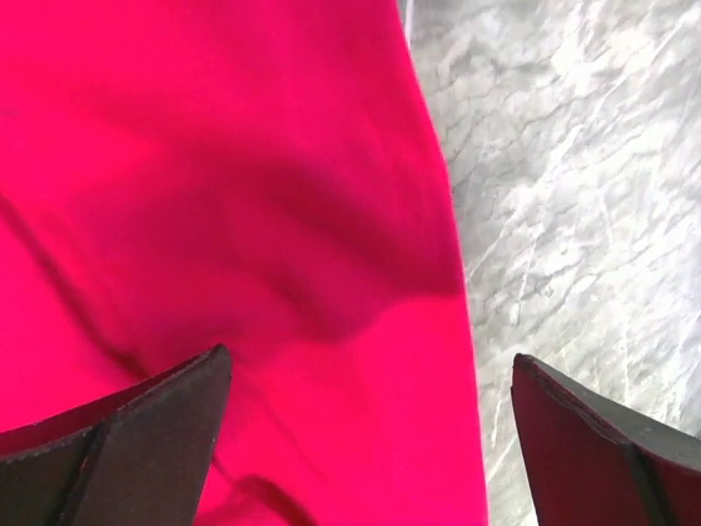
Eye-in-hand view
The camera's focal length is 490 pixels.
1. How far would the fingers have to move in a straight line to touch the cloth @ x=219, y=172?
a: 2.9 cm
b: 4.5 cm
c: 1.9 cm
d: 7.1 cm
d
